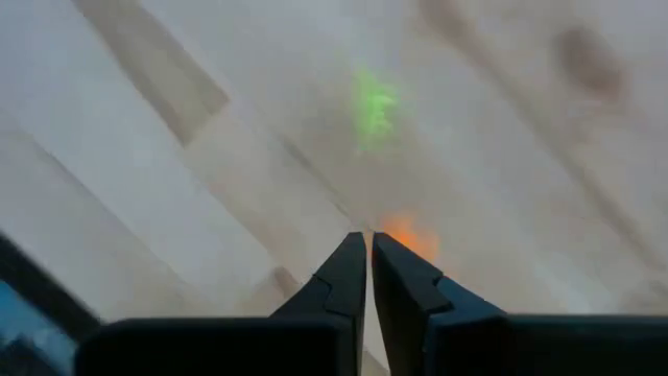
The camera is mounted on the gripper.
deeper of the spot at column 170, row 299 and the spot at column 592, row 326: the spot at column 170, row 299
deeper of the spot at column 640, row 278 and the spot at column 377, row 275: the spot at column 640, row 278
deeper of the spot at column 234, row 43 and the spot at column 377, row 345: the spot at column 377, row 345
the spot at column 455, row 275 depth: 15 cm
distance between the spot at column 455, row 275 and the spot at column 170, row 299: 14 cm
